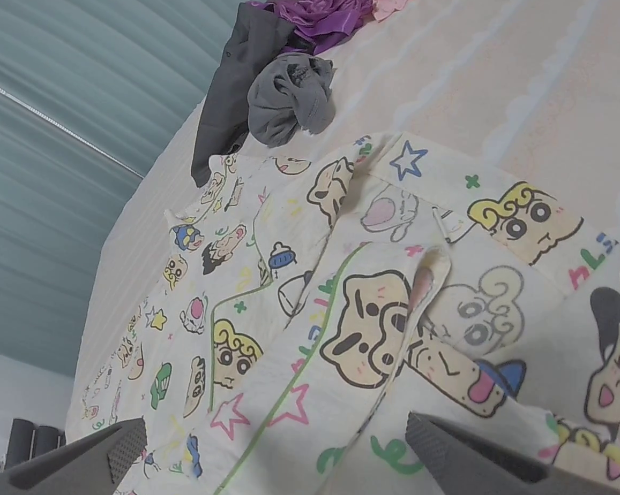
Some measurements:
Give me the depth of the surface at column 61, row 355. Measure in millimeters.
1503 mm
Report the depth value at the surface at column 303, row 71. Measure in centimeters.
26.5 cm
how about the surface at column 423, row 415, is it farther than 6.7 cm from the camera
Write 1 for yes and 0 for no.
1
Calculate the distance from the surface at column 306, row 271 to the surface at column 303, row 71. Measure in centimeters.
21.5 cm
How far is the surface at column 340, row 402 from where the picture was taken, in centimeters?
10.2 cm
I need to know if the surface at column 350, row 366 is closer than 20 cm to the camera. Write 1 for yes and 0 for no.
1
